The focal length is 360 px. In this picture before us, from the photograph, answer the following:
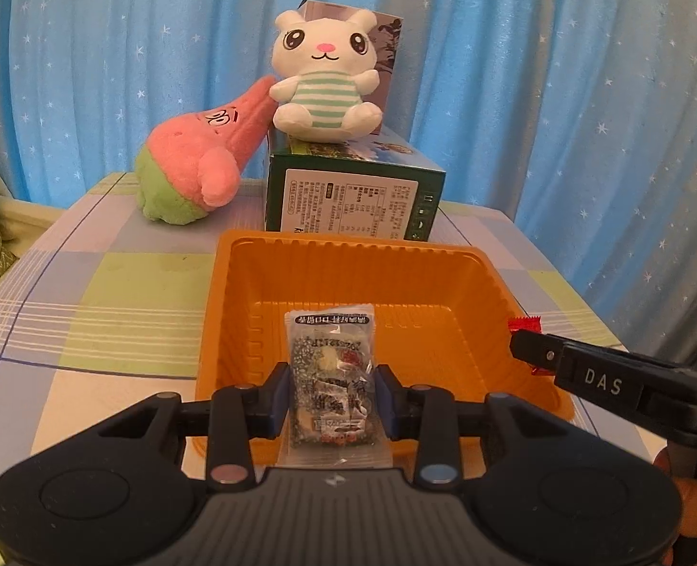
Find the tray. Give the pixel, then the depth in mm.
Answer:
(497, 288), 331 mm

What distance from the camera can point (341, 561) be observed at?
40 mm

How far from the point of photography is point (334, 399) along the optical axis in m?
0.140

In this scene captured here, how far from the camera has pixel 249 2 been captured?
53.9cm

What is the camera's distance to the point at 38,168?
77.3cm

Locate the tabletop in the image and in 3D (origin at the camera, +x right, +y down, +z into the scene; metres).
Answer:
(105, 317), at (-0.236, 0.034, 0.288)

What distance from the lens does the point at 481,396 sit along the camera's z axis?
305 millimetres

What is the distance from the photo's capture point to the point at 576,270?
0.779 m

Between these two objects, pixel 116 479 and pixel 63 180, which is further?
pixel 63 180

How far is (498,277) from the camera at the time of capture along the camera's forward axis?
1.122 ft

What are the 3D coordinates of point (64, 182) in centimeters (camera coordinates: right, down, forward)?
(-87.8, -31.7, 81.6)

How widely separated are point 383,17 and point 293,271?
0.364 meters

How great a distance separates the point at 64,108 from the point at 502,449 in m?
1.152

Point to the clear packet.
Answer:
[332, 365]

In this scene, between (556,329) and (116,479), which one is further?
(556,329)

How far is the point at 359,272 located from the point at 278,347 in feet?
0.352

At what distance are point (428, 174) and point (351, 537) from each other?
39.8 centimetres

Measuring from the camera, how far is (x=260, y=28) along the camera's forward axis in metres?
0.572

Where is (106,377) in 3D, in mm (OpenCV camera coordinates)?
(-201, 79, 241)

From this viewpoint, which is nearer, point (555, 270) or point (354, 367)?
point (354, 367)
